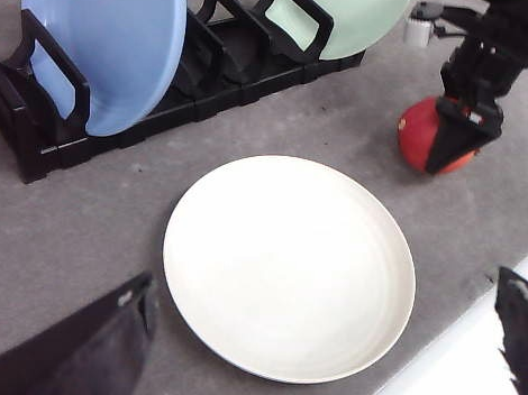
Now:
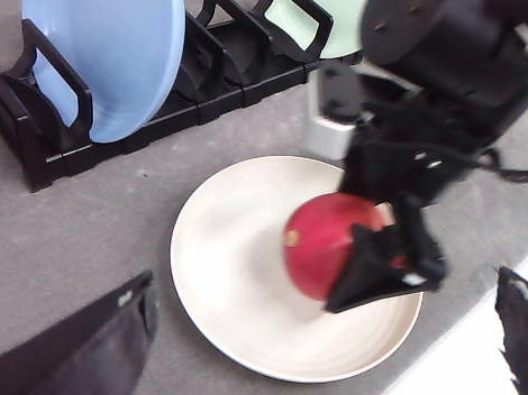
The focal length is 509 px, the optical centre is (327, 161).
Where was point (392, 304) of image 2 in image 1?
[384, 308]
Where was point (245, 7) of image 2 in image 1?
[246, 5]
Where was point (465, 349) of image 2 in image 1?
[455, 355]
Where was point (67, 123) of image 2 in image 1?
[64, 116]
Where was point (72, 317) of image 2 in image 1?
on the gripper
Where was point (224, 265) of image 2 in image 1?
[216, 263]
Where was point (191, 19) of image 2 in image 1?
[191, 15]
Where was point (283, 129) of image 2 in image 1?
[280, 129]
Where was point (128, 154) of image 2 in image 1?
[124, 148]
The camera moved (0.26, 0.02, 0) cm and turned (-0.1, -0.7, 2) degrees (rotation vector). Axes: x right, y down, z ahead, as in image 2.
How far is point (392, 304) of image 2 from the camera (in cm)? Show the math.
Same point in image 1: (384, 308)
Lens distortion: small
With the camera's turn undone = (384, 308) rotated by (0.1, 0.7, -2) degrees = (395, 305)
Shift in x = 395 - 392 = 3 px, too small to triangulate
Estimated depth ≈ 41.4 cm
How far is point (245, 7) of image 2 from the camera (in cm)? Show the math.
Same point in image 1: (246, 5)
Lens distortion: small
With the camera's turn undone = (246, 5) rotated by (0.1, 0.7, -2) degrees = (247, 7)
Shift in x = 247 - 245 = 2 px, too small to triangulate
Estimated depth ≈ 67.4 cm
